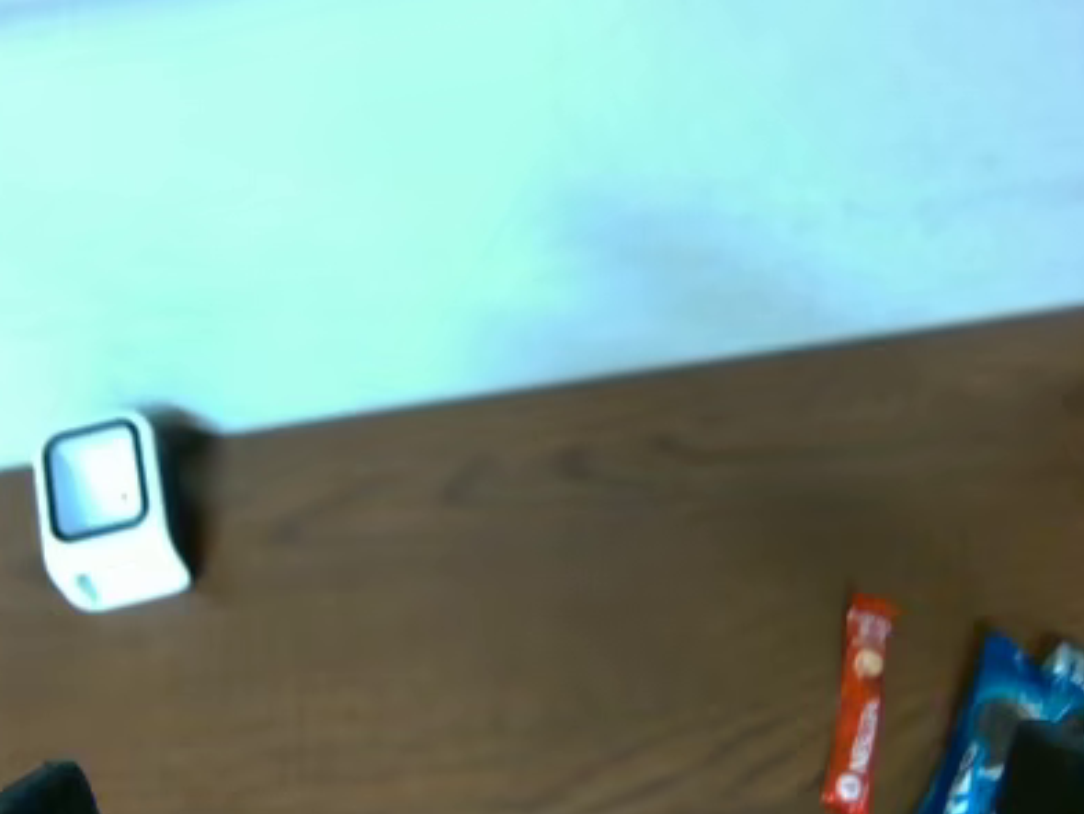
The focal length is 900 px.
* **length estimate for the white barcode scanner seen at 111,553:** 13 cm.
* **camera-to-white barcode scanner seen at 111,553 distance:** 62 cm.
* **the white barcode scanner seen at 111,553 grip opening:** 10 cm.
